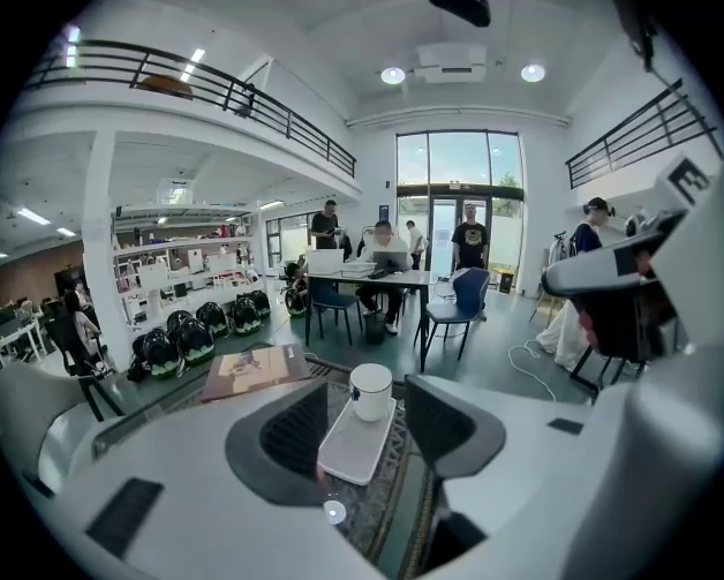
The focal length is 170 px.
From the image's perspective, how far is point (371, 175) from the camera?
463.6 centimetres

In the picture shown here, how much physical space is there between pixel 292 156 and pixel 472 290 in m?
3.39

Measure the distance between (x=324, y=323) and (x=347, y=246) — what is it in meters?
3.29

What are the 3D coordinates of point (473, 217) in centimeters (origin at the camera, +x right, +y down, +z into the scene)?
(157.0, -103.6, 212.9)

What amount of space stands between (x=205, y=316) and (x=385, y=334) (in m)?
2.13

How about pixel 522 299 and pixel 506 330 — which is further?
pixel 522 299

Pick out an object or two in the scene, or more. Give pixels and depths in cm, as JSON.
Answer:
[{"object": "white oblong tray", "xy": [354, 446], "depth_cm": 25.0}]

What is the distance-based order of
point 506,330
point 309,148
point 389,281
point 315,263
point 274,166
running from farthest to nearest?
point 309,148 → point 274,166 → point 506,330 → point 315,263 → point 389,281

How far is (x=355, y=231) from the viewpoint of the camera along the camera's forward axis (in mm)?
5206

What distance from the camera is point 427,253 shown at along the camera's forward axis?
4.70 m

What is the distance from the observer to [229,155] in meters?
1.77

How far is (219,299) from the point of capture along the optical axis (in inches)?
83.77

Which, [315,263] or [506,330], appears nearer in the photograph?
[315,263]

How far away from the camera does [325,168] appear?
3.25 m

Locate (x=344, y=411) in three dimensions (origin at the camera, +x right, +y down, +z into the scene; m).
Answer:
(-0.039, 0.261, 0.330)

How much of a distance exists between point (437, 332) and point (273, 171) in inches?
147.08

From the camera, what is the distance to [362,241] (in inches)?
195.60

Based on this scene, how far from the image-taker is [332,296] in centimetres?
193.1
